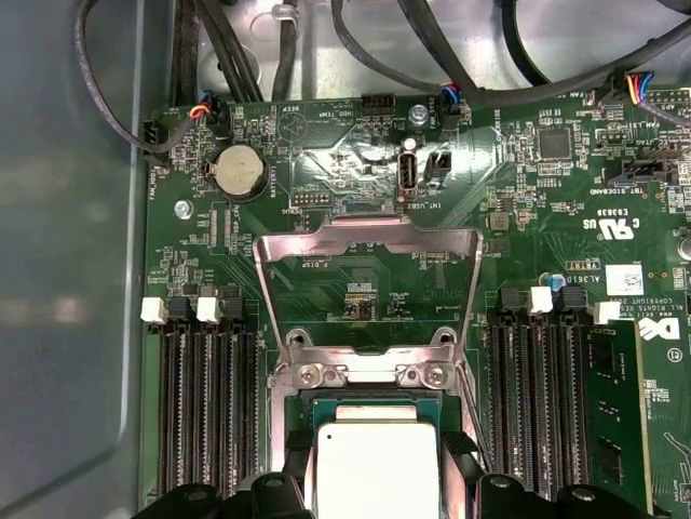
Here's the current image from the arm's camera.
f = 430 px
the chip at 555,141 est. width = 0.01 metres.
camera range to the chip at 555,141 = 0.16 metres.
